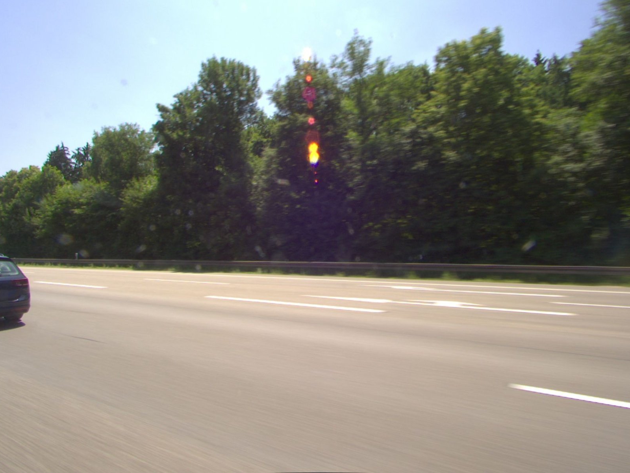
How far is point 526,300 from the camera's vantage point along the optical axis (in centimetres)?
1108

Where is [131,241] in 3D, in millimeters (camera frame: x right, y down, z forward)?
(-19110, 475, 40365)

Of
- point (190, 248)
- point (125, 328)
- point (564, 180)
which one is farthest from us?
point (190, 248)

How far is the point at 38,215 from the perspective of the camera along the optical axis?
5188 centimetres

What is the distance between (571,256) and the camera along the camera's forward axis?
1992 centimetres

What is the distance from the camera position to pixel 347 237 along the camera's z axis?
89.4ft

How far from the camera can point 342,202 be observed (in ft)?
88.8

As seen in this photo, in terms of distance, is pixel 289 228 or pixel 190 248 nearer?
pixel 289 228

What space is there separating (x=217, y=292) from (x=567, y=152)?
20987 mm

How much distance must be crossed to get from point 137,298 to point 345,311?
259 inches

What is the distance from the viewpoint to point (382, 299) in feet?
37.4

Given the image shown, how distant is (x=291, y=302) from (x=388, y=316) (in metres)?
3.29

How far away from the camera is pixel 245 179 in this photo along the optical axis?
34647 millimetres

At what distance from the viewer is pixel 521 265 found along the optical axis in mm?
20696

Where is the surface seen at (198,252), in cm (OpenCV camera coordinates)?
(-1100, 148, 3667)

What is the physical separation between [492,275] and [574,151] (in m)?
7.97

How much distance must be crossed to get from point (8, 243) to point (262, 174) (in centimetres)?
4566

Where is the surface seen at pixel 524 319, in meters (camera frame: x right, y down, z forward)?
(4.44, 1.69, 8.13)

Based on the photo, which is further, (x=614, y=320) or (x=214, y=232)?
(x=214, y=232)

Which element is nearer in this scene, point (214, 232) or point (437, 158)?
point (437, 158)

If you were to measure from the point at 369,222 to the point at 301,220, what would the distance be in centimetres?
524

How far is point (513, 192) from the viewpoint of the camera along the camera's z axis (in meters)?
23.1

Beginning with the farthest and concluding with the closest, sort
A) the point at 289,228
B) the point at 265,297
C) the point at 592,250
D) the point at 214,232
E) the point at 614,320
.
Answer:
the point at 214,232 → the point at 289,228 → the point at 592,250 → the point at 265,297 → the point at 614,320
